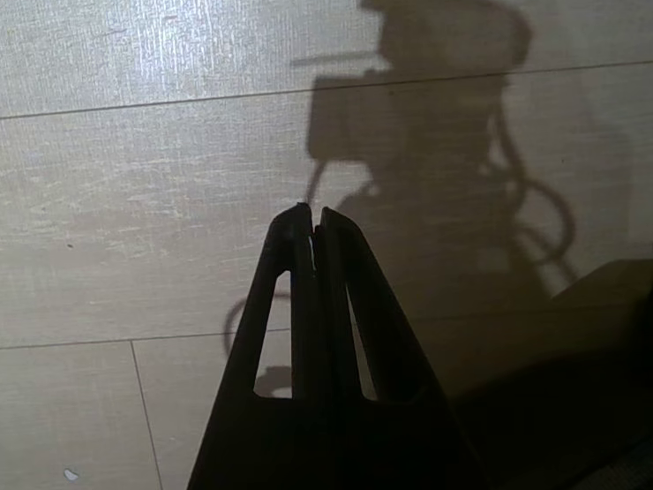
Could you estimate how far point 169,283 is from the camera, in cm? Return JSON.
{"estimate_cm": 46.1}
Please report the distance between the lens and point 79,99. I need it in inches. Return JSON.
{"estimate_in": 15.7}
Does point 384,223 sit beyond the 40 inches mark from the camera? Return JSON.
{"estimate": false}
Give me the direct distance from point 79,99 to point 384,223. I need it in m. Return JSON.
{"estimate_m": 0.247}
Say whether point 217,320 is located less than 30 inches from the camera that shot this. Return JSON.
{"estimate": true}
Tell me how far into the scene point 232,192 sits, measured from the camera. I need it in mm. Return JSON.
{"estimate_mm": 437}
